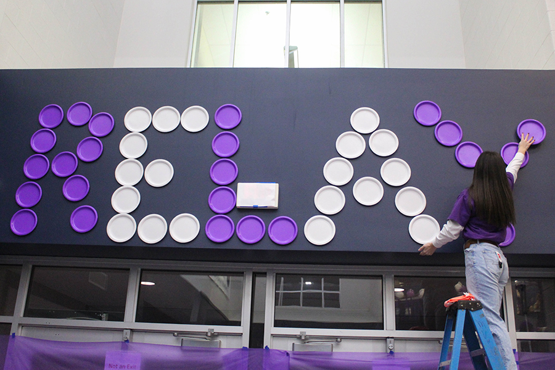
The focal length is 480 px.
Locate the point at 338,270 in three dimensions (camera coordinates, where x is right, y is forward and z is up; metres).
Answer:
(0.44, 3.48, -0.62)

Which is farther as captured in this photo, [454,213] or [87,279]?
[87,279]

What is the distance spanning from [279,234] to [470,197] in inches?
46.2

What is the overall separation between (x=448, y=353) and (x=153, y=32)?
3.92 metres

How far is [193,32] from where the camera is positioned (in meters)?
4.96

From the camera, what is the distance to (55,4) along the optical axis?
411 centimetres

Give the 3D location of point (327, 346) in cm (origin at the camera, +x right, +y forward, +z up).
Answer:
(34, 329, -110)

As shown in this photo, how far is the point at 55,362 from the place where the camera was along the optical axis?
303 cm

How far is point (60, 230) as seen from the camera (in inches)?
127

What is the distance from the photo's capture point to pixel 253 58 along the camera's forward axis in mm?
4883

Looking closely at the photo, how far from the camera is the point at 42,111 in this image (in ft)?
11.5

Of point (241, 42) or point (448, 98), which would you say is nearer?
point (448, 98)

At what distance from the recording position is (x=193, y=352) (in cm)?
301

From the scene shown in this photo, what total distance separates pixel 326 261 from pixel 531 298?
57.5 inches

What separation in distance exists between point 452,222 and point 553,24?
1.62m

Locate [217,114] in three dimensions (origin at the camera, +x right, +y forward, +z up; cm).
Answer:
(-42, 338, 50)

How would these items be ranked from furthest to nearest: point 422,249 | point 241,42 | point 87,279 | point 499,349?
1. point 241,42
2. point 87,279
3. point 422,249
4. point 499,349

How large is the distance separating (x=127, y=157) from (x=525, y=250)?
8.73 ft

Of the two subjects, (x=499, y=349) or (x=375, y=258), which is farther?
(x=375, y=258)

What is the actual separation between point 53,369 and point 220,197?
1499 mm

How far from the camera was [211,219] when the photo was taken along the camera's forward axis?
3154mm

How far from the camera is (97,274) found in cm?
362

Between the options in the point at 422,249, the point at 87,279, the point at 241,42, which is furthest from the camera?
the point at 241,42
